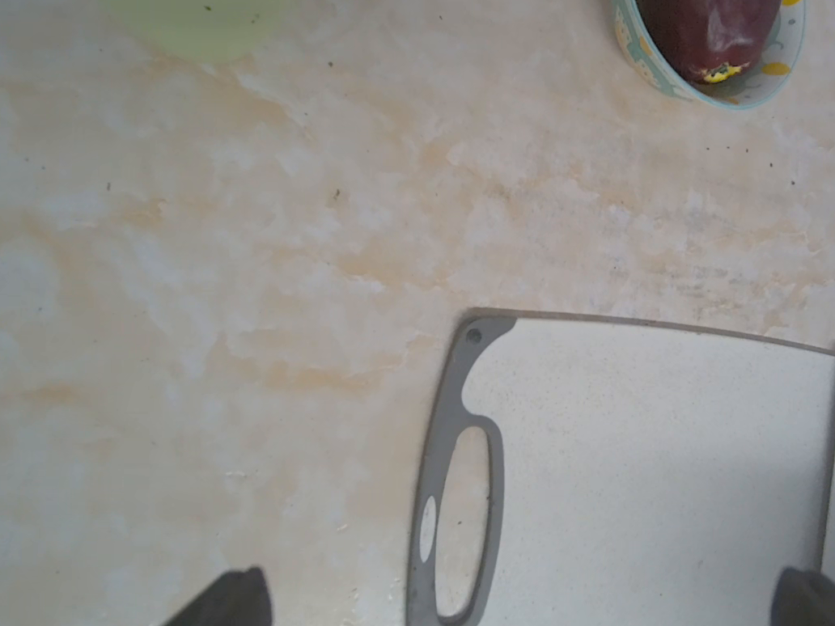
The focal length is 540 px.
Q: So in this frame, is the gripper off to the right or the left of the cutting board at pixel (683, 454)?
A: left
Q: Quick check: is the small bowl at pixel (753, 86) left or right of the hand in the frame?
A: right
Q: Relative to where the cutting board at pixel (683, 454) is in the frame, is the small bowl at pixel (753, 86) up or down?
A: up
